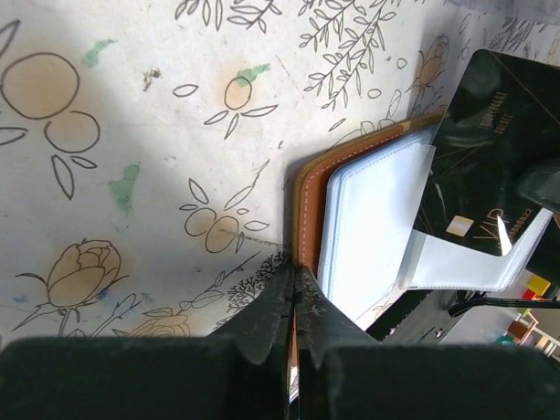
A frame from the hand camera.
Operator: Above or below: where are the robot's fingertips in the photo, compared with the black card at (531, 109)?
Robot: Below.
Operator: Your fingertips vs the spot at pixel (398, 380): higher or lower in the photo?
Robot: Higher.
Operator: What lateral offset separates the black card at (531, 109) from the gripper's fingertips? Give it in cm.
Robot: 8.8 centimetres right.
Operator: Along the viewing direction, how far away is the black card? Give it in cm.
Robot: About 14.3 centimetres.
